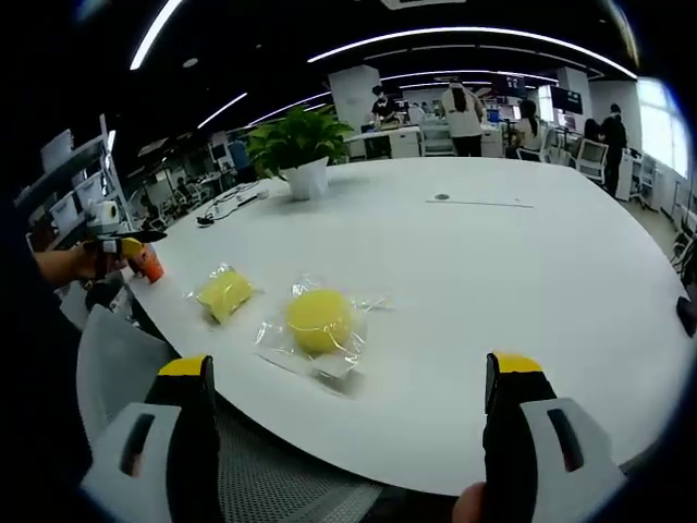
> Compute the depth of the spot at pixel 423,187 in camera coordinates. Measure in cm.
Close to 64.8 centimeters.
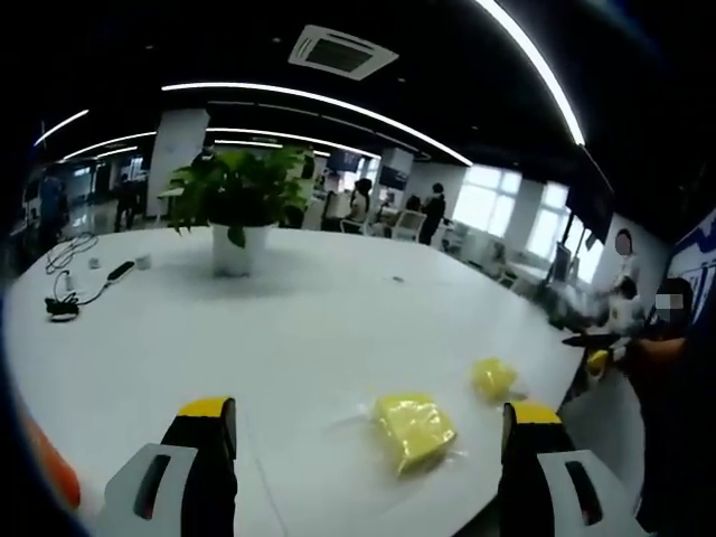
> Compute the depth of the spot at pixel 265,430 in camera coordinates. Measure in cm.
Close to 21.2 centimeters.
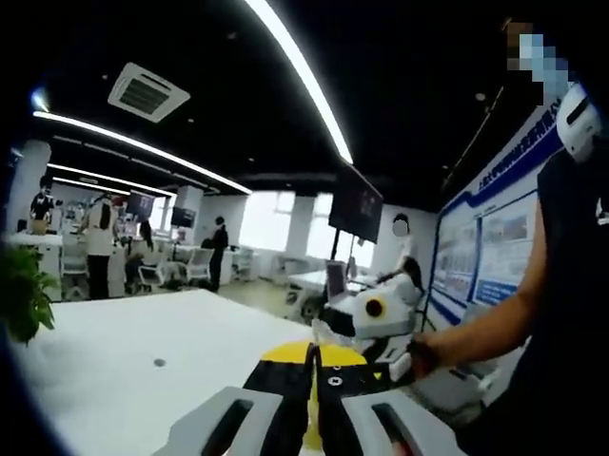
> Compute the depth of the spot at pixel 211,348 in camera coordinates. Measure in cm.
Close to 57.7 centimeters.
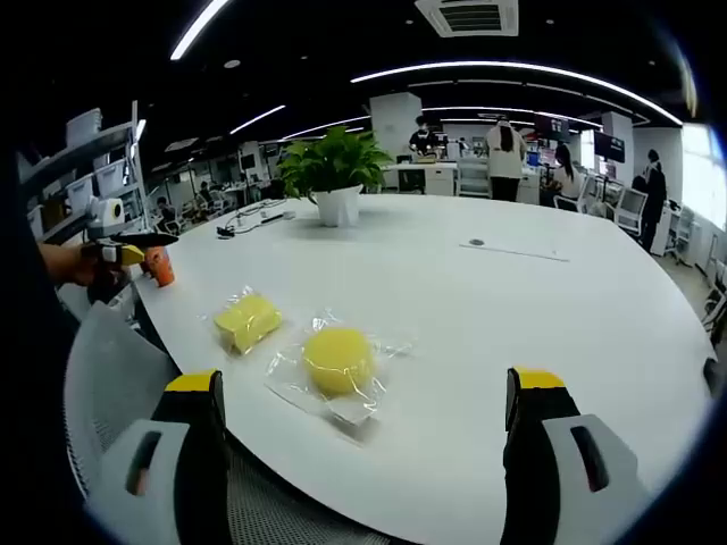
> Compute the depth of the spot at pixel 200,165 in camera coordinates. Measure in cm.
Close to 477.1 centimeters.
